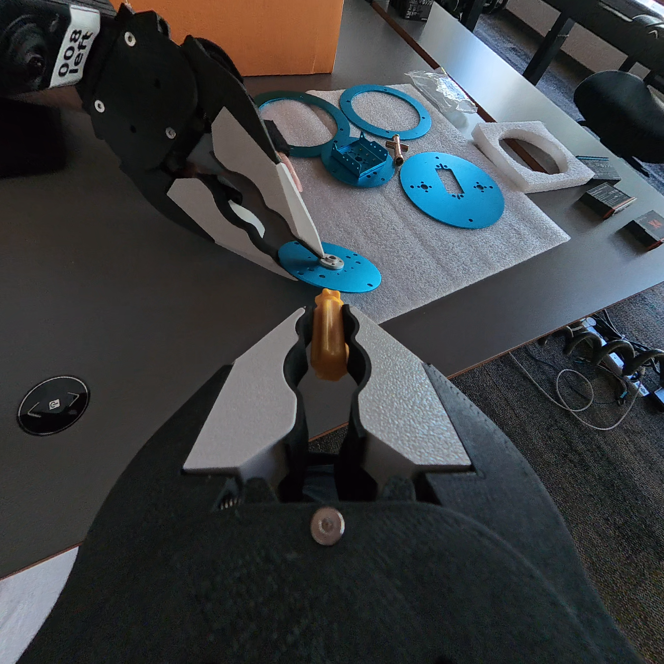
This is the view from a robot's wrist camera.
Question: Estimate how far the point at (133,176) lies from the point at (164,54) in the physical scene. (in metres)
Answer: ~0.071 m

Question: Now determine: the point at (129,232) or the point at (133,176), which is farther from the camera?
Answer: the point at (129,232)

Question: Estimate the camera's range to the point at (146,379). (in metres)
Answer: ~0.178 m

